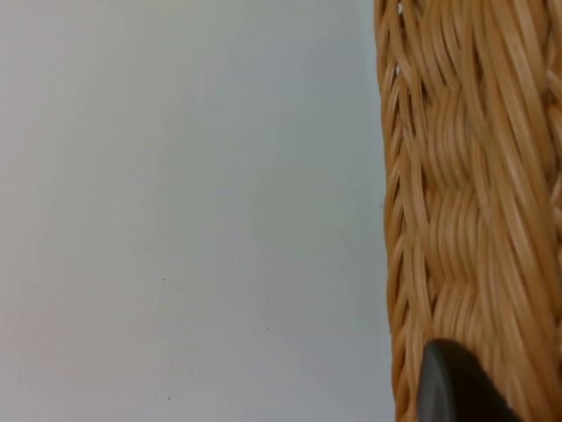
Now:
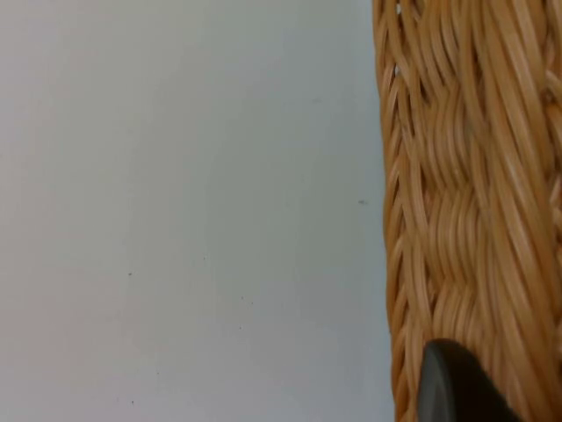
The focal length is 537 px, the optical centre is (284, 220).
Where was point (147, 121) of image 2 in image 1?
[178, 137]
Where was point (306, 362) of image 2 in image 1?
[335, 361]
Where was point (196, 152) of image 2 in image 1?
[223, 163]
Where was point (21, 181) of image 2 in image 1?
[65, 196]
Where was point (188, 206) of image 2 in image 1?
[217, 214]
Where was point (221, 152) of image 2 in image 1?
[247, 162]
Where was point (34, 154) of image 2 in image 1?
[76, 171]
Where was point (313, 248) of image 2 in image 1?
[339, 251]
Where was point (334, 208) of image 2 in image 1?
[357, 212]
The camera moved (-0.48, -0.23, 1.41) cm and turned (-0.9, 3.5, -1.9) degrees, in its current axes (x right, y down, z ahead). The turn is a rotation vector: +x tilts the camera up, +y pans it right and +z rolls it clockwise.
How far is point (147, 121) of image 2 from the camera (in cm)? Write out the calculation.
In image 1: (178, 137)
Lens distortion: small
Without the rotation = (178, 137) rotated by (0.9, -3.5, 1.9) degrees = (146, 123)
Disparity in y = 123 - 121 = 2 px, too small to triangulate
Estimated depth ~ 28.3 cm
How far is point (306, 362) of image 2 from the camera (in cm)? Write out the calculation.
In image 1: (335, 361)
Lens distortion: small
Without the rotation = (335, 361) rotated by (0.9, -3.5, 1.9) degrees = (297, 353)
Disparity in x = 297 - 306 = -9 px, too small to triangulate
Estimated depth ~ 30.4 cm
